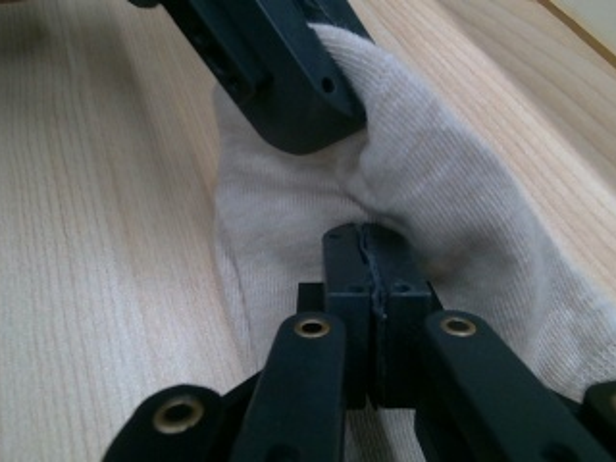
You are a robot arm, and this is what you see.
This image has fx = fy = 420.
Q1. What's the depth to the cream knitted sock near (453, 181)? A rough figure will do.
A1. 0.07 m

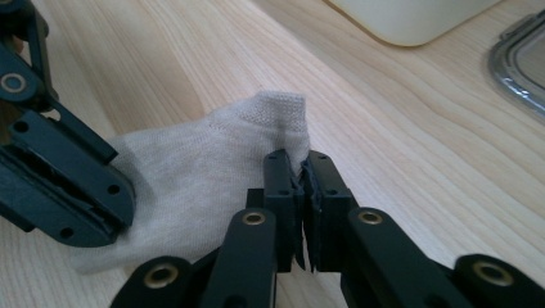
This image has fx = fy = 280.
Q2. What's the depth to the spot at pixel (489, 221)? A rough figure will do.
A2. 0.12 m

